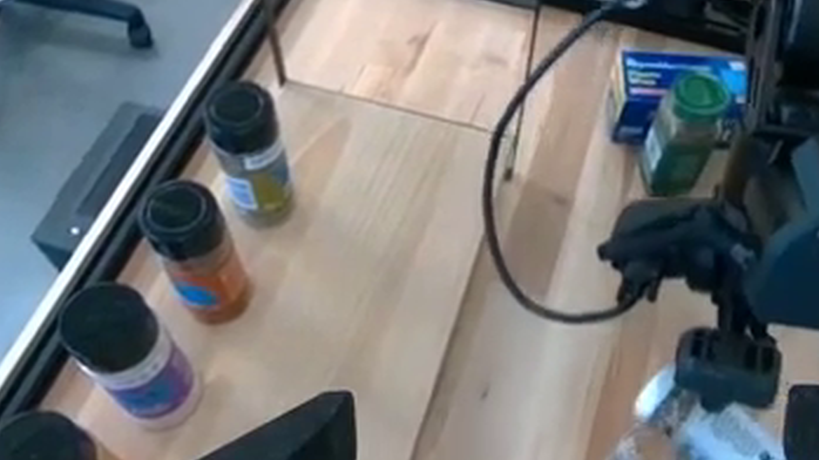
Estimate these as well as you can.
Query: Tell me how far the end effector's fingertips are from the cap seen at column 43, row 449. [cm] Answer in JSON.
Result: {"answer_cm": 33.8}
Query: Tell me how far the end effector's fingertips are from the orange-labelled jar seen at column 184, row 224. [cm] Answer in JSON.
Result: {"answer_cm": 37.4}
